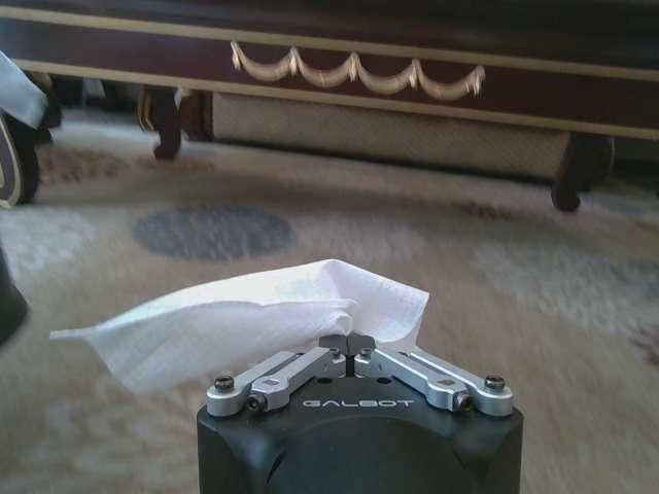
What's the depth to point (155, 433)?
39.7 centimeters
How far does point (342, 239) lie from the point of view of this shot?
95.5 centimeters
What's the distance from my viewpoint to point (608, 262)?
98.0 centimeters
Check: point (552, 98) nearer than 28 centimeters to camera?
no
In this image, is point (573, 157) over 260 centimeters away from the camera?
no
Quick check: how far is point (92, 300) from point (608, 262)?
111.2 centimeters
